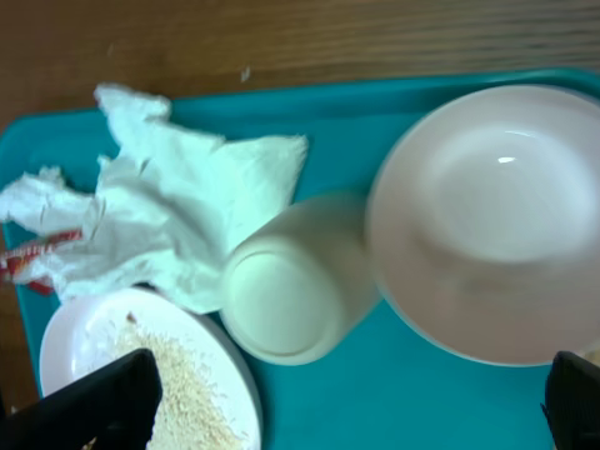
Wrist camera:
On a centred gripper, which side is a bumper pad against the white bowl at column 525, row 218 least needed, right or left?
Left.

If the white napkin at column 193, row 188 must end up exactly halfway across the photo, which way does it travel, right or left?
Right.

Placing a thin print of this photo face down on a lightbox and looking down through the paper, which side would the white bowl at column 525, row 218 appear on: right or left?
Left.

